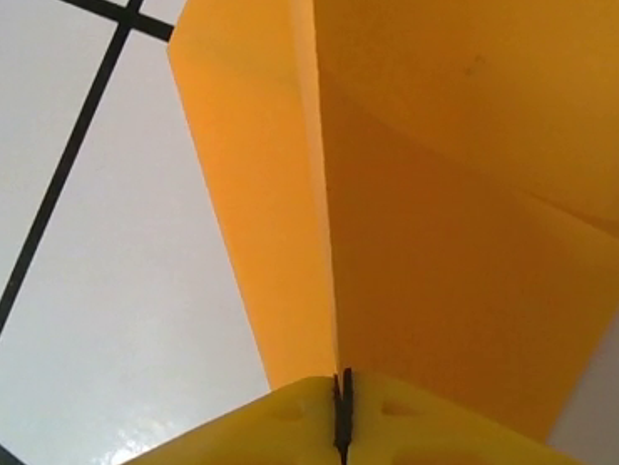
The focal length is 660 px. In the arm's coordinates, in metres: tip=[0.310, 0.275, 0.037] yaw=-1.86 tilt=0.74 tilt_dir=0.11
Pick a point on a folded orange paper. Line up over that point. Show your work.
Folded orange paper: at (499, 14)
Going straight down, the gripper lands at: (394, 392)
Error right in the picture ~ 0.023 m
Error up in the picture ~ 0.066 m
Picture right, in the arm's axes = (cos(yaw), sin(yaw)) = (cos(-1.86), sin(-1.86)) = (-0.285, -0.958)
Picture up, in the arm's axes = (-sin(yaw), cos(yaw)) = (0.958, -0.285)
Move = error right * picture right + error up * picture up = 0.023 * (-0.285, -0.958) + 0.066 * (0.958, -0.285) = (0.057, -0.041) m
Goal = tip + move = (0.310, 0.275) + (0.057, -0.041) = (0.367, 0.234) m
Length of the move = sqrt(0.057**2 + (-0.041)**2) = 0.070 m
Lined up to begin with (within 0.02 m)? 0.070 >= 0.02, so no
